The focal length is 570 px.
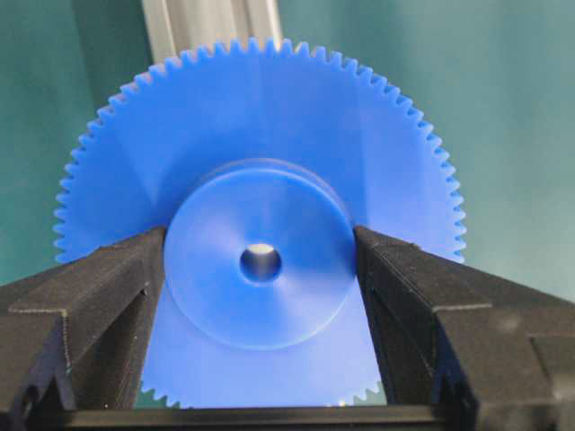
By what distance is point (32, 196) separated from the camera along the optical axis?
31.5cm

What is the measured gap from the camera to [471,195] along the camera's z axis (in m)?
0.29

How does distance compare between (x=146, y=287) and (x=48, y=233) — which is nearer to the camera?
(x=146, y=287)

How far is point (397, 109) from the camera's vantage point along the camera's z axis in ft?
0.53

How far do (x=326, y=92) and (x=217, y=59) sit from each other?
31 mm

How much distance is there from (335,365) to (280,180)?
6.2cm

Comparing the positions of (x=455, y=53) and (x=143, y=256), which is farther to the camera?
(x=455, y=53)

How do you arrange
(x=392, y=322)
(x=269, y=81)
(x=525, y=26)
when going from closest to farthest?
(x=392, y=322) < (x=269, y=81) < (x=525, y=26)

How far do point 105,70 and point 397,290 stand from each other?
0.769 feet

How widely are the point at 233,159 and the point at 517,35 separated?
0.611ft

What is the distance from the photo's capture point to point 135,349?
0.462 ft

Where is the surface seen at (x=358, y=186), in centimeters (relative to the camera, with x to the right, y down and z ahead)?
(2.3, -0.7, 16.6)

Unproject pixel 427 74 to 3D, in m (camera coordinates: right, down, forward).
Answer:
(0.075, -0.068, 0.284)

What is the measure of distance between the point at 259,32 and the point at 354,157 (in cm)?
12.0

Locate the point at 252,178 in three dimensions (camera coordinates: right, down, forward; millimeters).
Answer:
(-7, -9, 152)

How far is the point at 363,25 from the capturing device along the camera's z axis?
0.28 metres

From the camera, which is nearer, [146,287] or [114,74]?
[146,287]

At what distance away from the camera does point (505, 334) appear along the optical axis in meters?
0.09

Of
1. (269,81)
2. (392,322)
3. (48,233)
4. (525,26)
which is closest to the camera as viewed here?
(392,322)

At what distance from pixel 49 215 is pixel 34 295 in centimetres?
22.7

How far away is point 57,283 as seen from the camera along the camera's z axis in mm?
112

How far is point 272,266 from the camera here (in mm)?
165

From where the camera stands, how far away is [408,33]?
0.924 ft
